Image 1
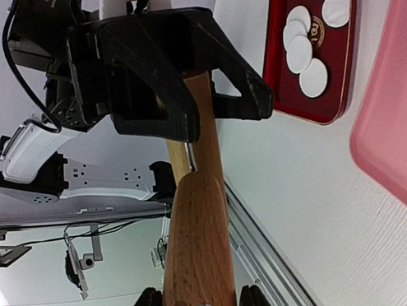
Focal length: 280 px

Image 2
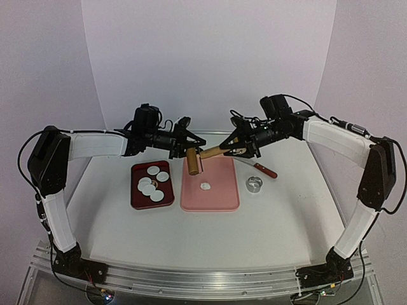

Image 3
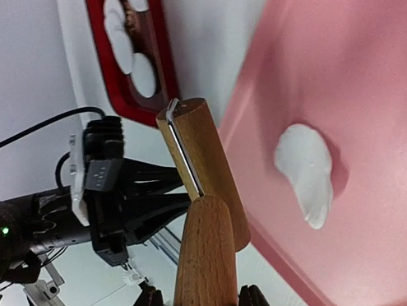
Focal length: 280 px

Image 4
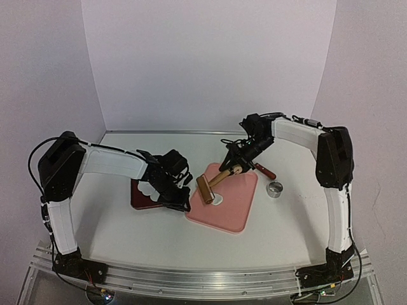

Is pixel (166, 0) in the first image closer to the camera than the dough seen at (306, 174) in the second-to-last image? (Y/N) Y
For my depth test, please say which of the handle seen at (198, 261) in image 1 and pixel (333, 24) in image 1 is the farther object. pixel (333, 24) in image 1
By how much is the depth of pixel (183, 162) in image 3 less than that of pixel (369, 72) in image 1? 0.130 m
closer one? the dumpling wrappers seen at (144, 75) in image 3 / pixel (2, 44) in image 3 the dumpling wrappers seen at (144, 75) in image 3
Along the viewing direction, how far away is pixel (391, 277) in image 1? 0.258 m
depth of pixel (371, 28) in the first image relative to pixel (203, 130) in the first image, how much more 0.127 m
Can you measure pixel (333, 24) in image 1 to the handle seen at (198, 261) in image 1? 0.350 m
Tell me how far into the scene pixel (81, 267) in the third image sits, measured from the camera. 1.615 m
